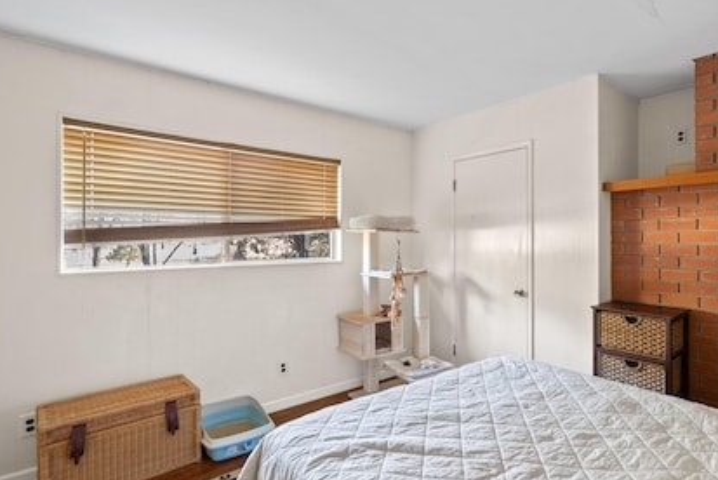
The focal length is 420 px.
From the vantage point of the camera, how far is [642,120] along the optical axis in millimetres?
2892

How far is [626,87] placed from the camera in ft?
8.94

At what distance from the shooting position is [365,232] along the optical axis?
3572 millimetres

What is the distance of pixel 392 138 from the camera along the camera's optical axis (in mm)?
4038

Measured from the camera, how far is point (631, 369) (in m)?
2.31

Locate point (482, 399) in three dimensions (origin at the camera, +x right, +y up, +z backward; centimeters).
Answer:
(55, -69, -171)

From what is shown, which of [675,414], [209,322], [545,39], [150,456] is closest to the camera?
[675,414]

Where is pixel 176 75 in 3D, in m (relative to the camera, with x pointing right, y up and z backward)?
(-1.15, 1.08, -3.02)

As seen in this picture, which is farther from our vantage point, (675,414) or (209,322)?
(209,322)

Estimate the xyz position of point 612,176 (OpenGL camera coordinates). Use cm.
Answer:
(180, 45, -266)

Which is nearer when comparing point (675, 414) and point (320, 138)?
point (675, 414)

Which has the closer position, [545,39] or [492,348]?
[545,39]

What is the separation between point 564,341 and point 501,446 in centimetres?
179

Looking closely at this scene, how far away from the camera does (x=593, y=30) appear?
80.2 inches

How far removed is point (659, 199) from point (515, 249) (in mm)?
1066

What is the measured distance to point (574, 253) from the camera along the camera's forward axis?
273cm

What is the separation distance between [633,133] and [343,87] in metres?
2.22

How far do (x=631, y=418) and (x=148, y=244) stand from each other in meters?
2.95

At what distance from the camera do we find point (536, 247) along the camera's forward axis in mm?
2993

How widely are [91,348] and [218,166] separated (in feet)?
4.52

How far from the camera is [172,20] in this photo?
2.26m

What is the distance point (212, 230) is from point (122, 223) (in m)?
0.52

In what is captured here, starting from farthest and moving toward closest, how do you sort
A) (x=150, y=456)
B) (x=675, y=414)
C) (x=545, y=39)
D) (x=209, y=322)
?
(x=209, y=322)
(x=150, y=456)
(x=545, y=39)
(x=675, y=414)
